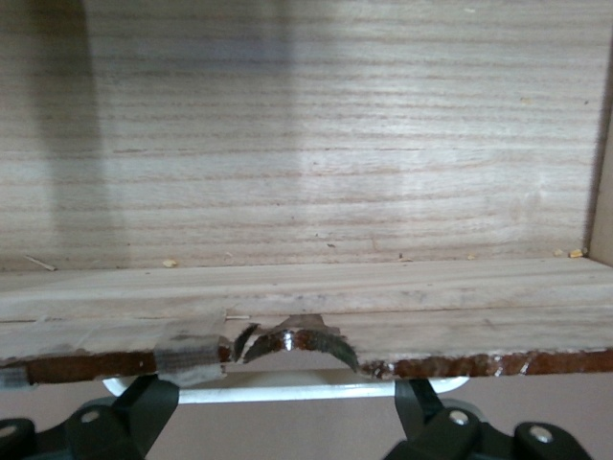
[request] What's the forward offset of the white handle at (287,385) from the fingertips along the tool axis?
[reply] 0.8 inches
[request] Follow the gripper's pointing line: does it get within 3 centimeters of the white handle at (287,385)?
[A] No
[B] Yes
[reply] [B]
